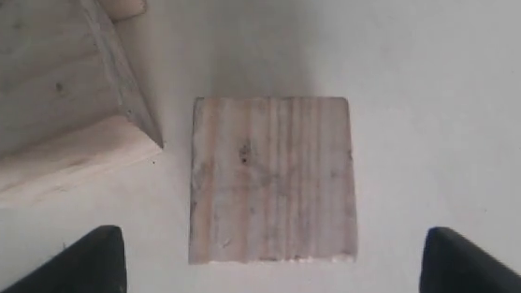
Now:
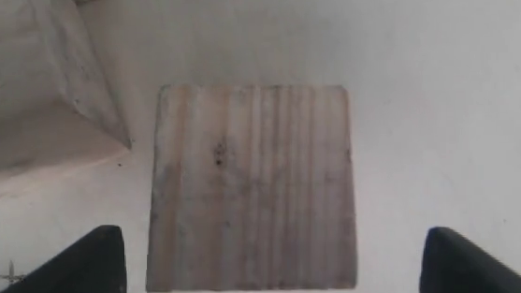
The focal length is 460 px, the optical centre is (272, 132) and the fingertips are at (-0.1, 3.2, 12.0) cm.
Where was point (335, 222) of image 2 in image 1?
[339, 208]
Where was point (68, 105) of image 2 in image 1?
[124, 115]
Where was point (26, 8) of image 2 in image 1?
[88, 36]
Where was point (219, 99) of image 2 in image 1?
[243, 108]
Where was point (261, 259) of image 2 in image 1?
[280, 237]
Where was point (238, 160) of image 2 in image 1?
[259, 158]
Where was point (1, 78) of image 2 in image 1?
[71, 93]
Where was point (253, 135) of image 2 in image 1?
[272, 138]
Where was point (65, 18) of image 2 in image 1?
[110, 38]
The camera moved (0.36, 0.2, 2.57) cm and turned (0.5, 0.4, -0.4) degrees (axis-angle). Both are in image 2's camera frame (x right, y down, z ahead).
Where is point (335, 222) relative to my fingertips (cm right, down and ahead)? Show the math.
Match in image 1: (339, 208)
Lens distortion: small
Without the rotation = (339, 208) rotated by (-0.5, -0.4, 0.4) degrees = (335, 213)
Disparity in y = 213 - 222 = -9 px, too small to triangulate
Estimated depth: about 10.6 cm
Right of the camera = (x - centre x) * depth / focal length = (335 - 272) * 10.6 / 460 = 1.5 cm
Down from the camera = (y - centre y) * depth / focal length = (222 - 132) * 10.6 / 460 = 2.1 cm
From the fingertips = (right, down, depth) - fingertips = (1.5, 2.1, 10.6) - (-0.1, 3.2, 12.0) = (1.6, -1.1, -1.4) cm
Would closing now pinch that exact spot? maybe
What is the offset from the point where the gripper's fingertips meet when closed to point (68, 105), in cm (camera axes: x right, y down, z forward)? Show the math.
Match in image 1: (124, 115)
Lens distortion: small
Without the rotation = (124, 115) rotated by (-0.5, -0.4, 0.4) degrees = (121, 118)
Disparity in x = 121 - 68 = 53 px
Pixels from centre = 121 - 272 = -151 px
Depth = (focal length * move right - pixels from centre * move ahead) / disparity = (460 * 0.36 - (-151) * 2.57) / 53 = (165.6 - (-388.07)) / 53 = 553.67 / 53 = 10.4 cm
Right of the camera = (x - centre x) * depth / focal length = (68 - 272) * 10.4 / 460 = -4.6 cm
Down from the camera = (y - centre y) * depth / focal length = (105 - 132) * 10.4 / 460 = -0.6 cm
From the fingertips = (right, down, depth) - fingertips = (-4.6, -0.6, 10.4) - (-0.1, 3.2, 12.0) = (-4.5, -3.8, -1.6) cm
Would closing now pinch that exact spot? no
